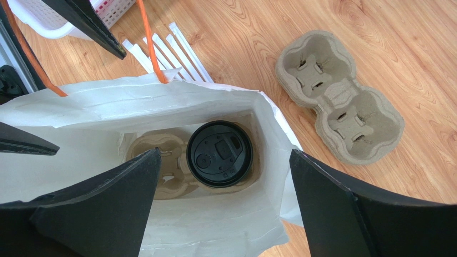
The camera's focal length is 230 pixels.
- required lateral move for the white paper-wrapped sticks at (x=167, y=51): left
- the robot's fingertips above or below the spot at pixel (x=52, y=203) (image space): above
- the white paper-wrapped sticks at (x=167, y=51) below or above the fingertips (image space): above
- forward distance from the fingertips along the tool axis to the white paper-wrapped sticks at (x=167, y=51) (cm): 31
